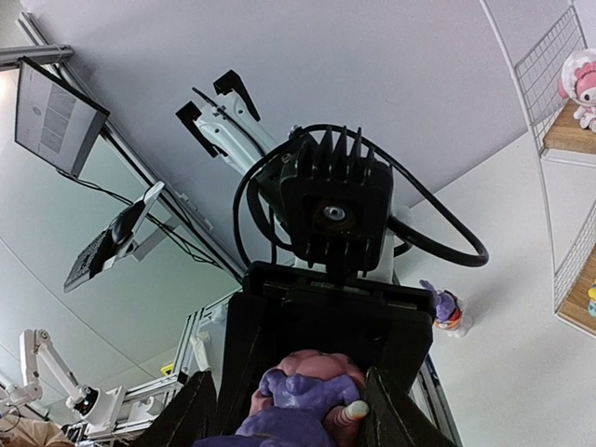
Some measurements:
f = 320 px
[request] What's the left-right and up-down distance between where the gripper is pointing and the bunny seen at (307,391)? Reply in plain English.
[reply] To aim the arm at the bunny seen at (307,391), jog it 0.3 inches right and 0.7 inches down.
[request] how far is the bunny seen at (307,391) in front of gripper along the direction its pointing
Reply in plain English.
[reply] The approach-axis offset between the TCP and the bunny seen at (307,391) is 0.4 inches.
